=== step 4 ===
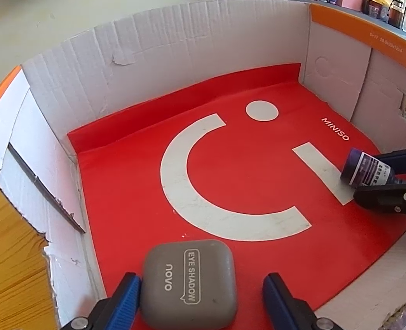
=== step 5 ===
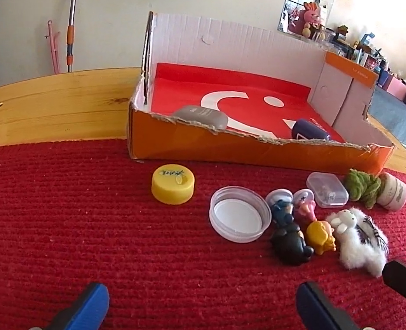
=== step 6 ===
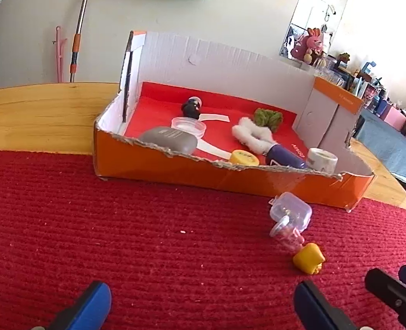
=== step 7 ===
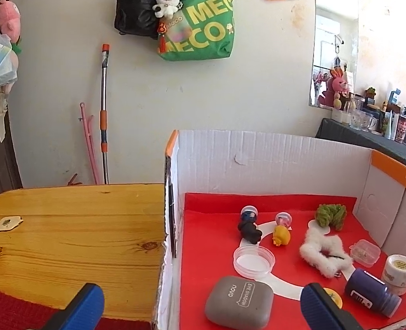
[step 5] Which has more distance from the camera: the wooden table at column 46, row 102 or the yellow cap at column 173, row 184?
the wooden table

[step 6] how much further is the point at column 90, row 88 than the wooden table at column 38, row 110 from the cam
100 mm

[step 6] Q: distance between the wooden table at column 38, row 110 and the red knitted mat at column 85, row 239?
264 mm

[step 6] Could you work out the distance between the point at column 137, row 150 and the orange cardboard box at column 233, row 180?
80 mm

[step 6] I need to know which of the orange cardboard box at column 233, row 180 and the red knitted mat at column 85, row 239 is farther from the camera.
the orange cardboard box

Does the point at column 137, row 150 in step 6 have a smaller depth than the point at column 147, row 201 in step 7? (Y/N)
Y

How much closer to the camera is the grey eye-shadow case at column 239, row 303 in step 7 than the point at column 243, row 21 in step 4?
50 mm

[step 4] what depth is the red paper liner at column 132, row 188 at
174 mm

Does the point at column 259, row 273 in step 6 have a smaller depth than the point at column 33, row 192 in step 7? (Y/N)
Y

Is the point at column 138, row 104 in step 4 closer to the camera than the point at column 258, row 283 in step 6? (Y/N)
N

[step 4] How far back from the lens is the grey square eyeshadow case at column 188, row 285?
100 mm

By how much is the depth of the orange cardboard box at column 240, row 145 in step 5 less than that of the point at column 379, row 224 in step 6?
60 mm

